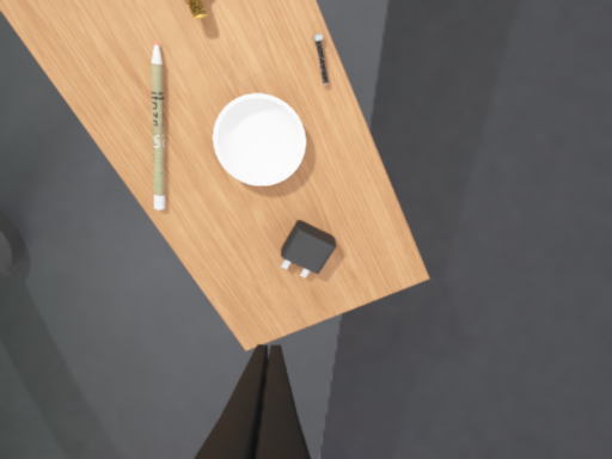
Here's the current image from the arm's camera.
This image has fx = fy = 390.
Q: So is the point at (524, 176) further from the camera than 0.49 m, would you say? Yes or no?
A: Yes
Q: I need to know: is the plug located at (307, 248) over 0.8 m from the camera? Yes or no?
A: No
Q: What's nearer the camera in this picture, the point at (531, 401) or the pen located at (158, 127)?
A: pen located at (158, 127)
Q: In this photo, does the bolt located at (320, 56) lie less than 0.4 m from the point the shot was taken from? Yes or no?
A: Yes
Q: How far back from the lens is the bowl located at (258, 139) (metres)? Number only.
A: 0.353
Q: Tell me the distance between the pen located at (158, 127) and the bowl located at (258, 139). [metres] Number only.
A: 0.088
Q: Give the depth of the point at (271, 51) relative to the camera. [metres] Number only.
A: 0.326
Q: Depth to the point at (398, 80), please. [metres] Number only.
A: 1.045
